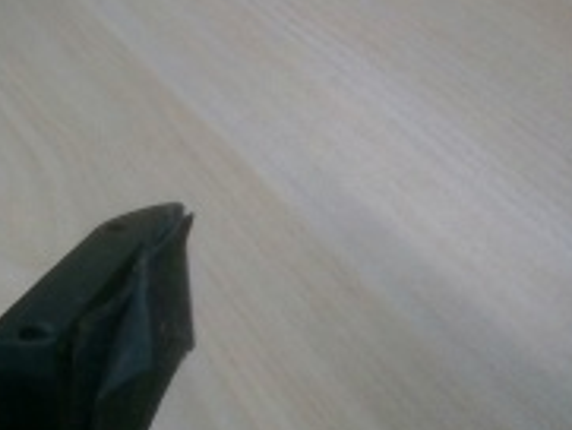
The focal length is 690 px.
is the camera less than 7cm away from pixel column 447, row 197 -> No
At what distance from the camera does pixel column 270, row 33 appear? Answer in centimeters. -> 17.9cm
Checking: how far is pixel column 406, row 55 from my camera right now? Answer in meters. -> 0.164m
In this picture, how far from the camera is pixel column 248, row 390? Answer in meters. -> 0.142m
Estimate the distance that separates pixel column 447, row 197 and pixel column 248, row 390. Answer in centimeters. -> 5.8cm
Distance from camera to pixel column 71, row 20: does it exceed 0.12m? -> Yes
